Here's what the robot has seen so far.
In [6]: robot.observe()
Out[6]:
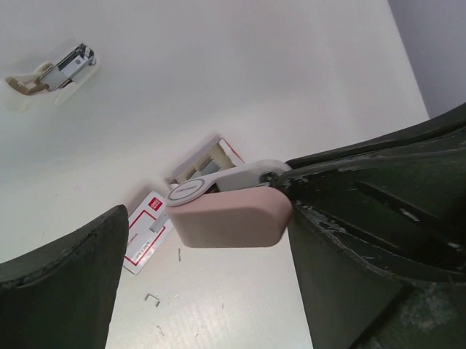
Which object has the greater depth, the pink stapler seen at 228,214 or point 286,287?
Between the pink stapler seen at 228,214 and point 286,287, the one lying at greater depth is point 286,287.
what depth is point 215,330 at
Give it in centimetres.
Relative to the camera, point 215,330 sits at a depth of 30.6 centimetres.
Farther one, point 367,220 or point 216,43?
Comparing how far point 367,220 and point 216,43 are from the camera, the farther is point 216,43.
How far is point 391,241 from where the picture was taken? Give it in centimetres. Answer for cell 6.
The range from the camera to point 391,241 is 14.5 centimetres.
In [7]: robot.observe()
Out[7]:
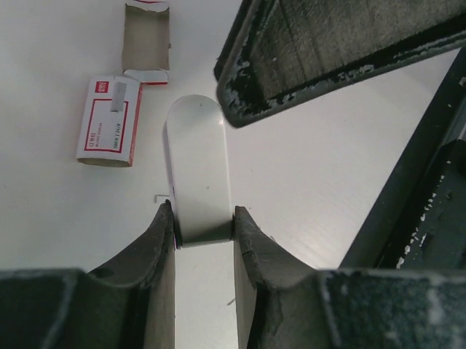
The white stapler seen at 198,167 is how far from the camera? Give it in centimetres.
Seen from the camera, the white stapler seen at 198,167 lies at a depth of 11.8 centimetres.
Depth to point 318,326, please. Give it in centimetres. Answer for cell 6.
From the lens, point 318,326 is about 11.1 centimetres away.
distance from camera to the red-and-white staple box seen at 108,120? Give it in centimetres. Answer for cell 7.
The camera sees the red-and-white staple box seen at 108,120 at a depth of 22.3 centimetres.
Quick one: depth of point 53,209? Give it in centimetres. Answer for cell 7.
The distance from the camera to point 53,209 comes out to 21.1 centimetres.
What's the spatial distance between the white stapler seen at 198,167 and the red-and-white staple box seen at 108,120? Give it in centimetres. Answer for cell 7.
The distance from the white stapler seen at 198,167 to the red-and-white staple box seen at 108,120 is 13.6 centimetres.
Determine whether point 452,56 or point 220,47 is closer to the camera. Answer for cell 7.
Looking at point 452,56 and point 220,47, the camera sits closer to point 220,47.
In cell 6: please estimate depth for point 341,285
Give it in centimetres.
The image puts point 341,285 at a depth of 9.0 centimetres.
